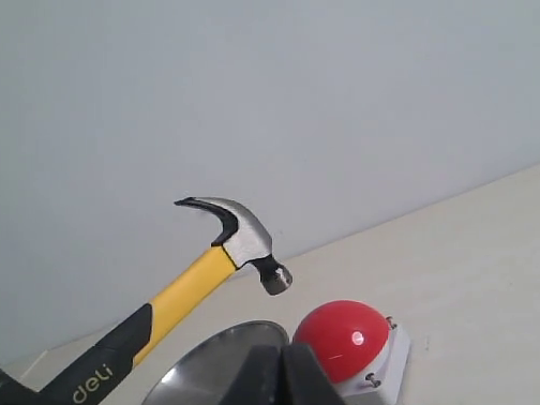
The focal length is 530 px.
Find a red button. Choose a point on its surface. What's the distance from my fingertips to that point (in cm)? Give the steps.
Where the fingertips would meet: pixel (280, 385), depth ≈ 12.0 cm
Red button: pixel (345, 335), depth ≈ 42.2 cm
Ahead = object depth − fingertip depth = 42.2 − 12.0 = 30.2 cm
Right of the fingertips ≈ 5.6 cm
Down from the fingertips ≈ 4.5 cm
Straight-line distance = √(ahead² + right² + down²) = √(30.2² + 5.6² + 4.5²) = 31.0 cm
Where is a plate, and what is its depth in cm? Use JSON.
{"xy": [191, 391], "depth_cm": 60.8}
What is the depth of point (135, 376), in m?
0.73
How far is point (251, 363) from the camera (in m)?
0.10
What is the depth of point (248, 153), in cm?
68.6
